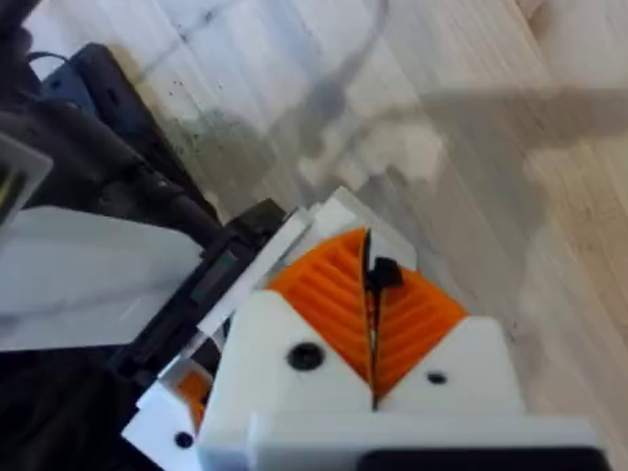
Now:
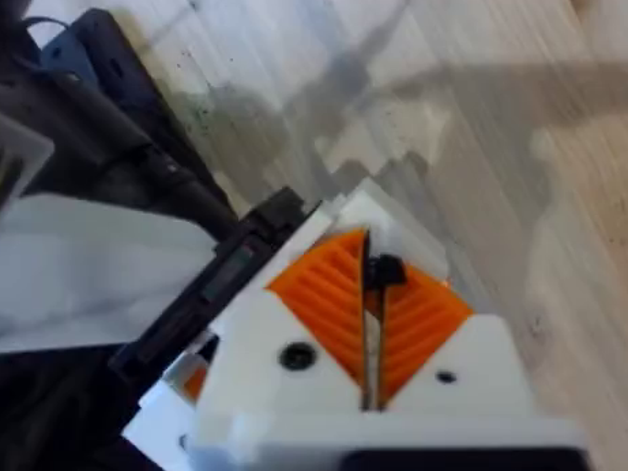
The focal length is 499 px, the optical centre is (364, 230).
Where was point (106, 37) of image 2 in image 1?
[103, 69]
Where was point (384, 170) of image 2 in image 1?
[365, 186]
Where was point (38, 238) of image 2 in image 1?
[45, 242]
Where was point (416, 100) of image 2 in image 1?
[392, 120]
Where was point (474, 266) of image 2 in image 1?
[453, 274]
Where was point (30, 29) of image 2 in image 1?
[32, 63]
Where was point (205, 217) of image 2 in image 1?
[192, 227]
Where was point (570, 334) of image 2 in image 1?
[546, 337]
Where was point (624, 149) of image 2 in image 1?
[586, 160]
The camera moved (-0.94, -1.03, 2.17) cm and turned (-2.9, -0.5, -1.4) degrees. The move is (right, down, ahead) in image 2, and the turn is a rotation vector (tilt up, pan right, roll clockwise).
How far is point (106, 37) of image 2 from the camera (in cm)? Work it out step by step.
Match in image 1: (103, 69)
Lens distortion: small
Corrected for the turn = (103, 69) rotated by (2.9, 0.5, 1.4) degrees = (108, 35)
Parallax in x = 108 - 106 = 2 px, too small to triangulate
Estimated depth ≈ 37.5 cm
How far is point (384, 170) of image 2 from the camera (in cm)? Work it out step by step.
Match in image 1: (365, 186)
Lens distortion: small
Corrected for the turn = (365, 186) rotated by (2.9, 0.5, 1.4) degrees = (371, 161)
Parallax in x = 371 - 384 = -13 px
Pixels from centre = 371 - 364 = 7 px
Depth = (focal length · move right - pixels from centre · move ahead) / parallax = (499 · (-0.94) - 7 · 2.17) / (-13) = (-469.06 - 15.19) / (-13) = -484.25 / (-13) = 37.2 cm
